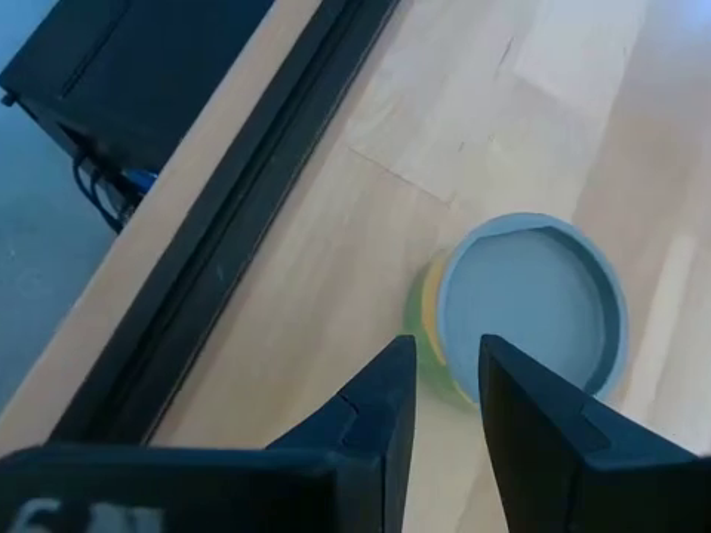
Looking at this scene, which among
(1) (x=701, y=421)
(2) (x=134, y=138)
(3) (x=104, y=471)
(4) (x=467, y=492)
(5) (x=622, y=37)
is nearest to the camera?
(3) (x=104, y=471)

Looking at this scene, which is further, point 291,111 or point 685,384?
point 685,384

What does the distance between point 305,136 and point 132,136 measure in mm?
430

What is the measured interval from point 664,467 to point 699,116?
229 mm

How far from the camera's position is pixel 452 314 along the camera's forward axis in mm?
137

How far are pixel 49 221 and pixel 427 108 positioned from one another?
0.94 m

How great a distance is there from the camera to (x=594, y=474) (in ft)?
0.17

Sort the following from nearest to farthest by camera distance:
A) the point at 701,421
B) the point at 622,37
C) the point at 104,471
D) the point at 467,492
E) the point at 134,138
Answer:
the point at 104,471
the point at 467,492
the point at 701,421
the point at 622,37
the point at 134,138

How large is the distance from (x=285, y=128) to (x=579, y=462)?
0.12 meters

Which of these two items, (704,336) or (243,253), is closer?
(243,253)

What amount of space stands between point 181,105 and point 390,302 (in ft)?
1.44

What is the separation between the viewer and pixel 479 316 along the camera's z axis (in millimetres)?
139

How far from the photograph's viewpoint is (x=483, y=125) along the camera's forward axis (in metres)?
0.18

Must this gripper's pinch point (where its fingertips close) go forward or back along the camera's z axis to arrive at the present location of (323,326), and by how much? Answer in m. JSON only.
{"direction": "forward", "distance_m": 0.050}

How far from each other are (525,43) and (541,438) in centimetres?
17.9

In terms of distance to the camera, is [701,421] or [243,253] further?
[701,421]

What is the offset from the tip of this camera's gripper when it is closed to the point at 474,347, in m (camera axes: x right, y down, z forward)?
(0.014, 0.003, 0.029)

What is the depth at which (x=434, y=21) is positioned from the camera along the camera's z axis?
0.19m

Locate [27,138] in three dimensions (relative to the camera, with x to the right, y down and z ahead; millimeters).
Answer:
(-605, -238, 944)

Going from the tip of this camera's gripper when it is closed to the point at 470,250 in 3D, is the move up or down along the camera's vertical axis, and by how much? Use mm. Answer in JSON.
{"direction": "up", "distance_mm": 25}

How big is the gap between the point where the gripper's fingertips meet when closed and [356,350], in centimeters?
5.4

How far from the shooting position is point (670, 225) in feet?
0.63

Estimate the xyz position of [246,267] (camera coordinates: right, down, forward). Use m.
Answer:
(-0.034, 0.000, 0.156)

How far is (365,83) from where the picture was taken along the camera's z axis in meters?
0.18

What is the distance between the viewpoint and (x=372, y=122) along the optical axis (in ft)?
0.57

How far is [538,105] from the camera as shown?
18.9 centimetres

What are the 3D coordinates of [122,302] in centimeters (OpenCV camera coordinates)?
(-6.4, 1.0, 13.8)
